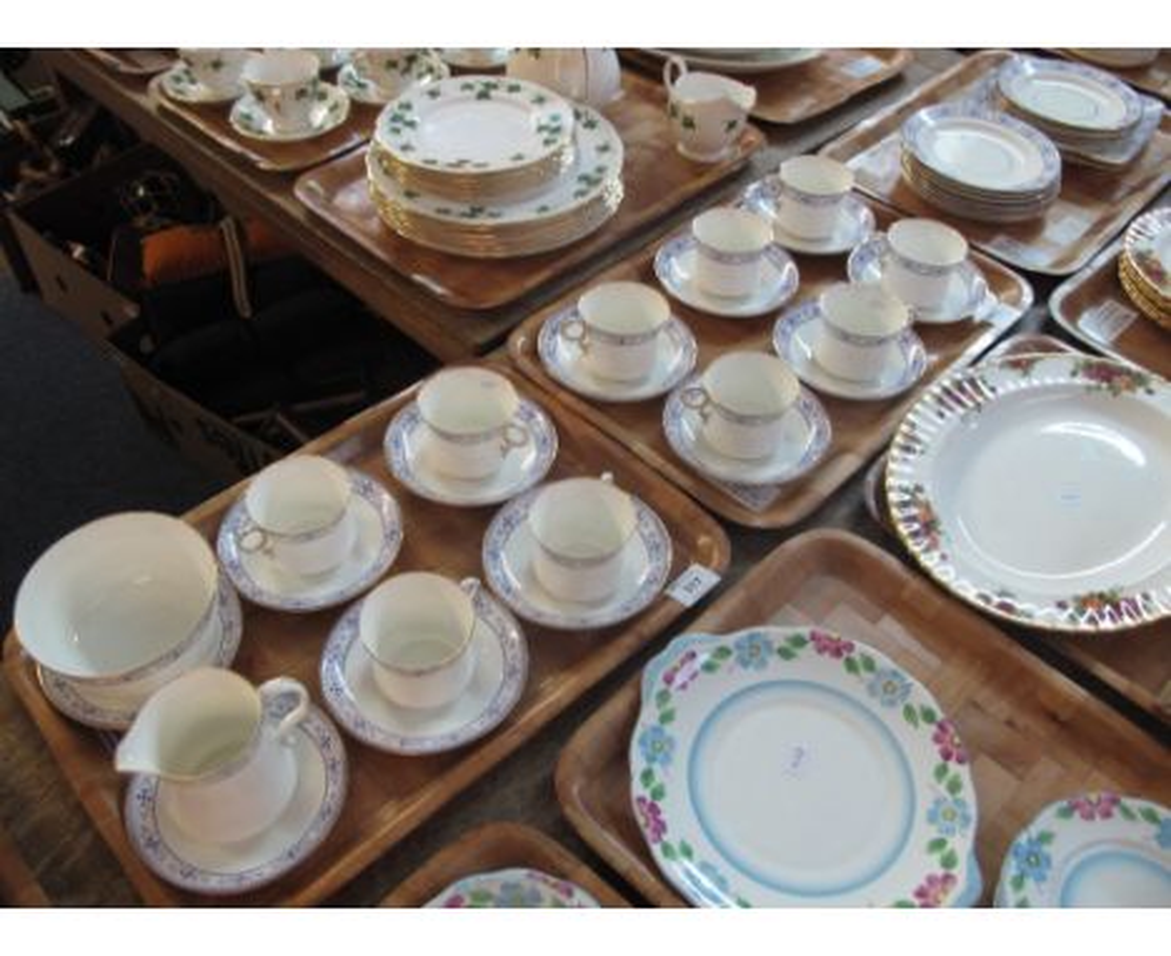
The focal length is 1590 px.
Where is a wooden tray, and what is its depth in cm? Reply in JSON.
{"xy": [759, 331], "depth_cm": 137.5}
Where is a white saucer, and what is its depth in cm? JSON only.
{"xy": [261, 847], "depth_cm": 99.8}
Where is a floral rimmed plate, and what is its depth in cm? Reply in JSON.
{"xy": [799, 774], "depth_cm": 106.7}
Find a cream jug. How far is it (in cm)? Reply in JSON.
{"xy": [218, 752], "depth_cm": 100.7}
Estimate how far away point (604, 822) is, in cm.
104.4
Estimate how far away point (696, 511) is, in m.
1.199
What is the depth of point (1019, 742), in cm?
109.7
